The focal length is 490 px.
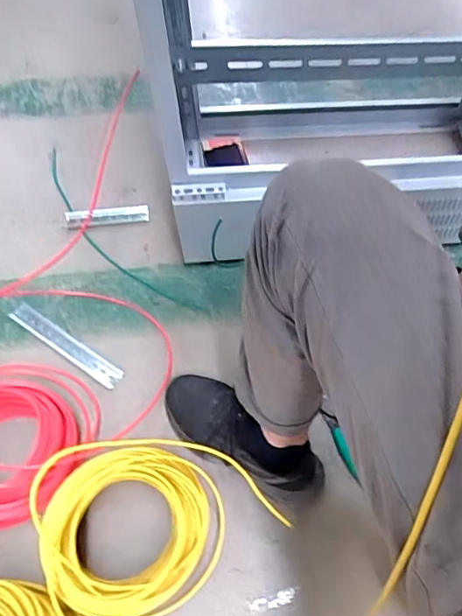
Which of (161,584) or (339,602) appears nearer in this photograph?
(161,584)

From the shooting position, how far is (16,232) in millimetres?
1016

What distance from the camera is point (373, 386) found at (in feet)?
1.160

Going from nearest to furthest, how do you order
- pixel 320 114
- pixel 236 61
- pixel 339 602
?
pixel 339 602 < pixel 236 61 < pixel 320 114

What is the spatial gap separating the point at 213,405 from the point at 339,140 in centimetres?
72.5

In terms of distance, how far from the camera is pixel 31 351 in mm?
865

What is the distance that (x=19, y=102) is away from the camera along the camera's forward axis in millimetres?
1170

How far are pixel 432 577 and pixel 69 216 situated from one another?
896 millimetres

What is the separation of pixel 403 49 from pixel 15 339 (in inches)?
32.52

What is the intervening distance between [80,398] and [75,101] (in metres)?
0.697

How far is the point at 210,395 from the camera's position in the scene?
2.497 ft

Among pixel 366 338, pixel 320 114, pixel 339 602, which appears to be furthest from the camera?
pixel 320 114

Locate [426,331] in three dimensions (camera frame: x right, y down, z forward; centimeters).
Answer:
(14.2, 1.7, 34.3)

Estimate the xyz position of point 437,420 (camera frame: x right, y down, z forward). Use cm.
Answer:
(15.2, 8.3, 34.5)

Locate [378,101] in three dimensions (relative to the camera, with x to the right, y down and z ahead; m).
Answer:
(0.338, -0.467, 1.105)

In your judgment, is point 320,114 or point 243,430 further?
point 320,114

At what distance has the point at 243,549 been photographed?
2.290ft

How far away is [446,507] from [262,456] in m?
0.386

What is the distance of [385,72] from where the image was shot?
0.879 meters

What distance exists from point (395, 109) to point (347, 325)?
934mm

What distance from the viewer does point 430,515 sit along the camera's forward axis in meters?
0.336

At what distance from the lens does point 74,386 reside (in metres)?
0.832

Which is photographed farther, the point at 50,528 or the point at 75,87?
the point at 75,87
